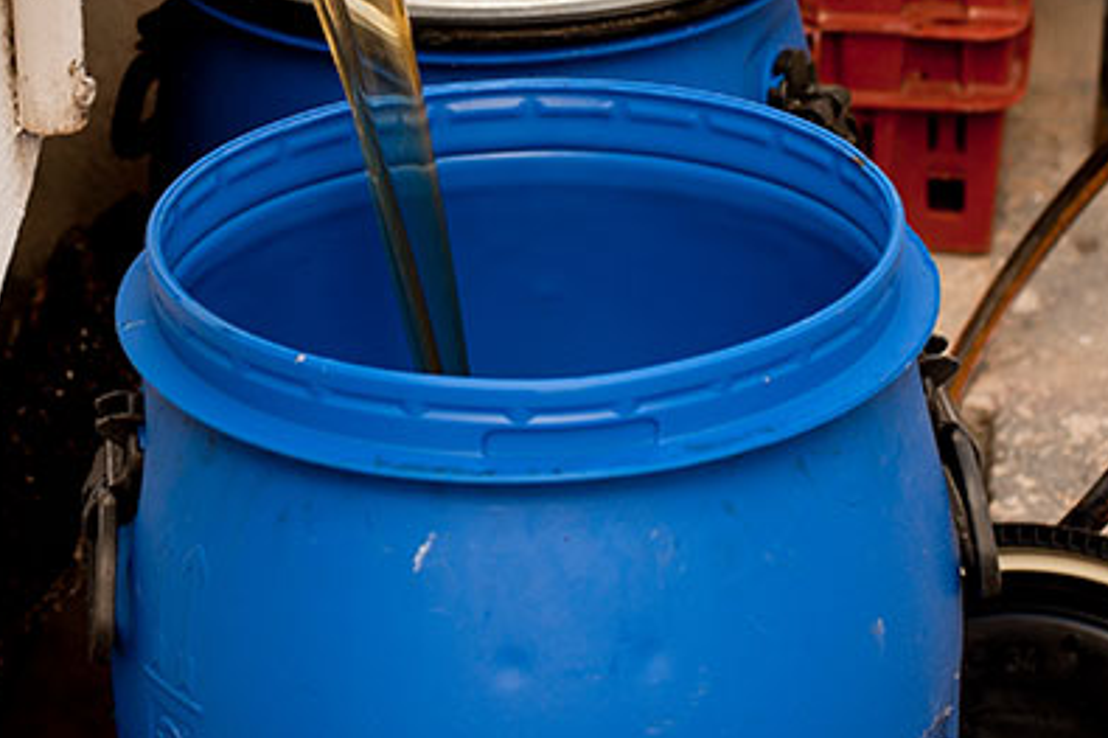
Q1. Find the distance between the black metal clamp at [960, 475] and the camera. A rough figure will do.
A1. about 1.9 meters

Q2. Estimate how far the blue barrel rim at [528, 411] lies from the black metal clamp at [960, 475] in the physical scene. A rough figure will do.
A2. about 0.3 meters

Q3. Along whichever side is longest, how long is the blue barrel rim at [528, 411]? A rough figure will do.
A3. about 0.4 meters

Q4. What's the distance to the blue barrel rim at [528, 411] from the camera position? A rough figure will do.
A4. about 1.8 meters

